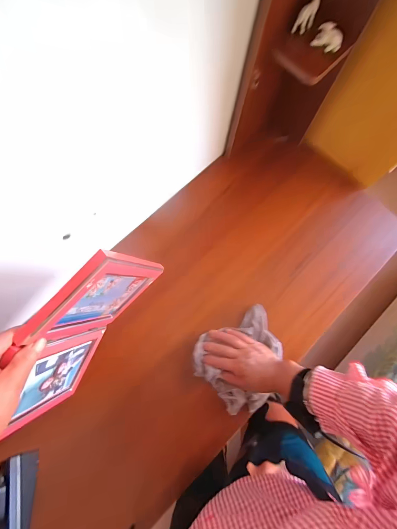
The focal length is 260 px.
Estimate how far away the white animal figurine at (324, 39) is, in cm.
40.7
